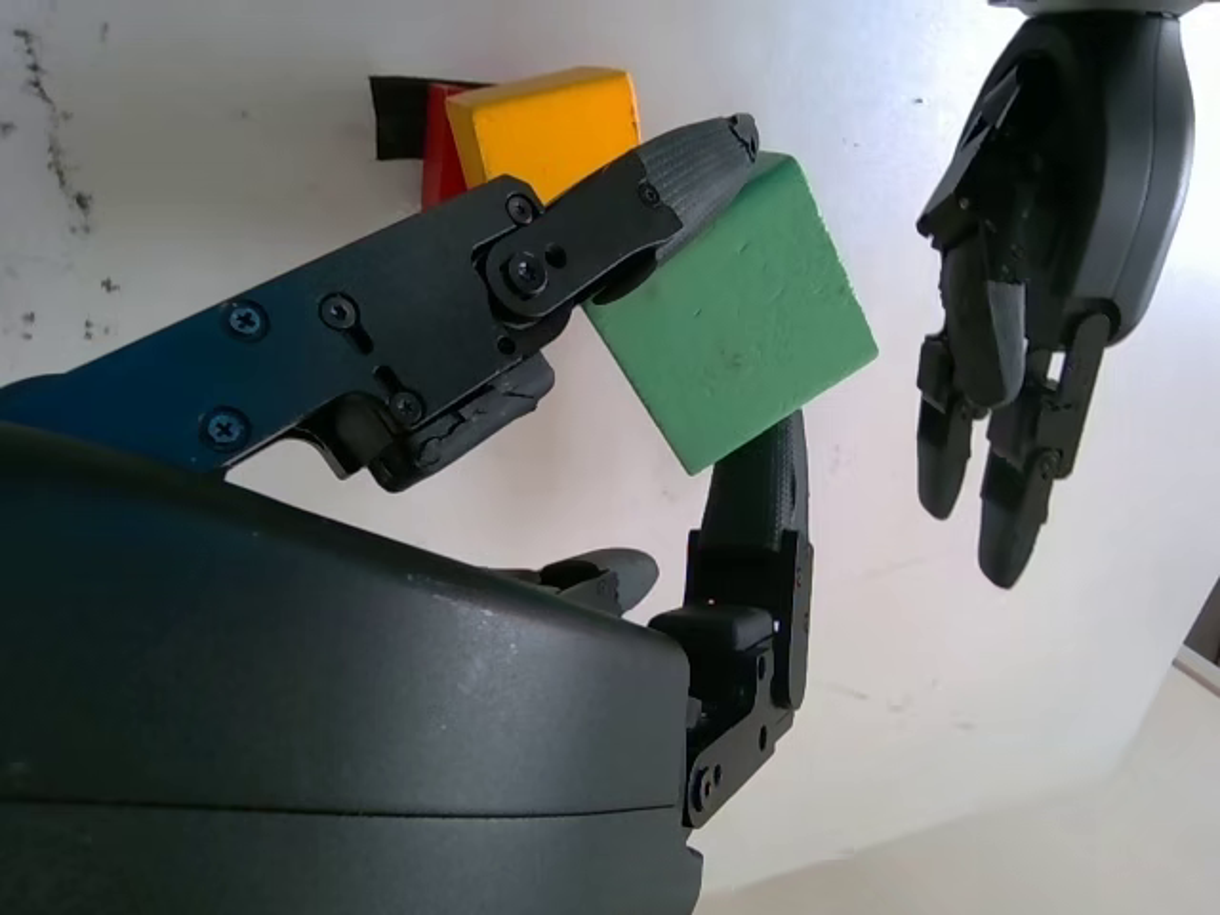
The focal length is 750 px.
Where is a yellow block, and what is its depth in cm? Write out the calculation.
Pixel: (548, 119)
Edge pixels: (459, 157), (638, 119)
Size in pixels = √((638 - 459)² + (157 - 119)²) = 183 px
Real size ≈ 5.5 cm
Distance = focal length · real size / size in pixels = 750 · 5.5 / 183 = 22.5 cm
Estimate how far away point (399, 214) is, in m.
0.303
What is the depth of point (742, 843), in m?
0.596
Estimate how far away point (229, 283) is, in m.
0.294
